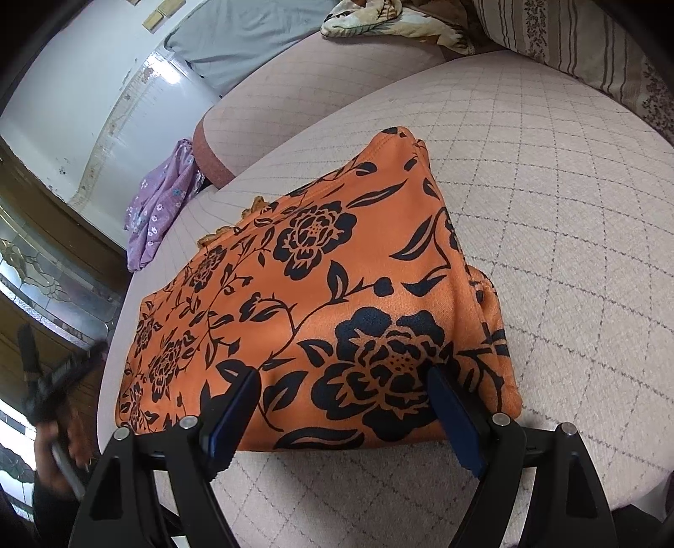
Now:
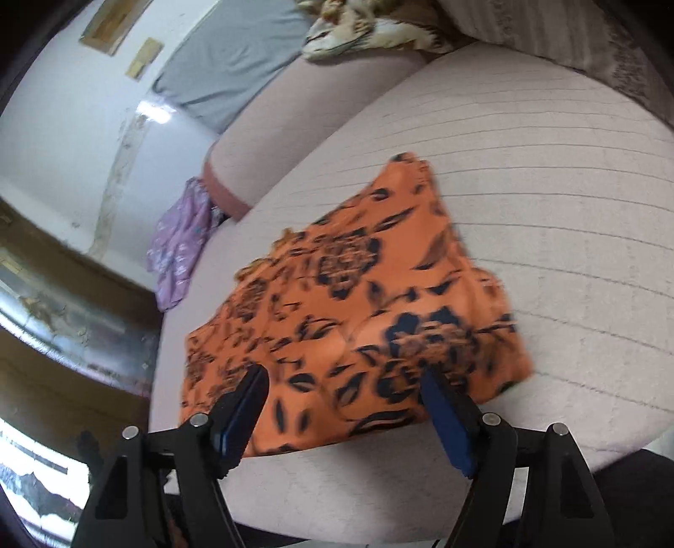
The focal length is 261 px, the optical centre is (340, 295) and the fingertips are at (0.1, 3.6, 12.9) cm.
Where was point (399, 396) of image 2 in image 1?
[344, 412]
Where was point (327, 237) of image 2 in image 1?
[298, 209]
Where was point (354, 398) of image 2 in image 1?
[287, 402]
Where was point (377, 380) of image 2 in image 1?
[319, 385]
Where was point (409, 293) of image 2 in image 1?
[379, 285]
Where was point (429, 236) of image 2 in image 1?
[415, 219]
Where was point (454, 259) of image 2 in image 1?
[442, 251]
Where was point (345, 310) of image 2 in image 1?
[298, 293]
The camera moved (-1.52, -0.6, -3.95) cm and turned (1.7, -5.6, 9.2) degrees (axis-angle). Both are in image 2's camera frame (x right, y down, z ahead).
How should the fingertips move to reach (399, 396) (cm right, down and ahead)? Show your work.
In image 1: (344, 412)
Lens distortion: small
Without the rotation = (344, 412) rotated by (-1.7, 5.6, -9.2) degrees = (390, 418)
Shift in y = 418 - 396 = 22 px
Pixels from centre = 418 - 295 = 123 px
Depth = (focal length * move down - pixels from centre * move ahead) / shift = (261 * (-0.6) - 123 * (-3.95)) / 22 = (-156.6 - (-485.85)) / 22 = 329.25 / 22 = 15.0 cm
Right of the camera: about 3.6 cm
Down from the camera: about 6.2 cm
From the fingertips = (right, down, depth) - fingertips = (3.6, 6.2, 15.0) - (0.1, 3.6, 12.9) = (3.5, 2.6, 2.1) cm
Is that point where the fingertips would close? no
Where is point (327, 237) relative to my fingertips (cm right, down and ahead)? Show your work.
In image 1: (298, 209)
Lens distortion: too large to triangulate
Estimated depth: about 29.4 cm
Right of the camera: about -1.5 cm
Down from the camera: about -6.7 cm
From the fingertips = (right, down, depth) - fingertips = (-1.5, -6.7, 29.4) - (0.1, 3.6, 12.9) = (-1.6, -10.3, 16.5) cm
Is that point where the fingertips would close? no
